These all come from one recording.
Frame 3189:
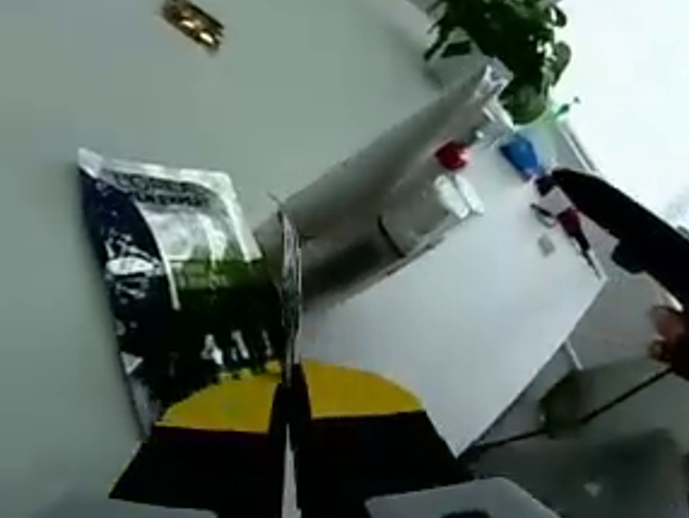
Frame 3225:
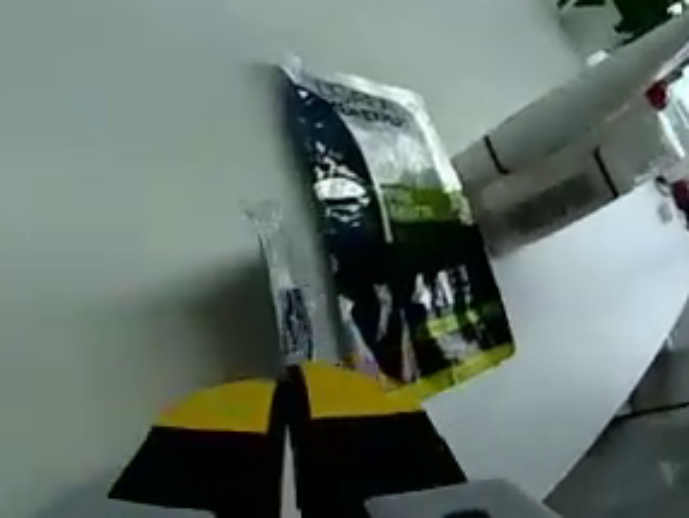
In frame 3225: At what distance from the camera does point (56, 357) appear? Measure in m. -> Around 0.116 m
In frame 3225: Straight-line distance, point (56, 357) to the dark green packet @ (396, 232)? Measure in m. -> Around 0.151 m
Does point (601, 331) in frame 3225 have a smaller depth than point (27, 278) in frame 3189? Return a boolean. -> False
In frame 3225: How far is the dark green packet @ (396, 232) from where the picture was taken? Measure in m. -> Around 0.226 m
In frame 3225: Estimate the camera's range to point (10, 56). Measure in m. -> Around 0.126 m
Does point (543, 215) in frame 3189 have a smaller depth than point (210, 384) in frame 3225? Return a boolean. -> False
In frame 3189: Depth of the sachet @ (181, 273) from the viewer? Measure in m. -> Around 0.261 m
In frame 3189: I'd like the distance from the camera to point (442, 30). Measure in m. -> Around 1.005 m
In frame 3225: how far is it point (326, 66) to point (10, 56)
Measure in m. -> Around 0.156 m
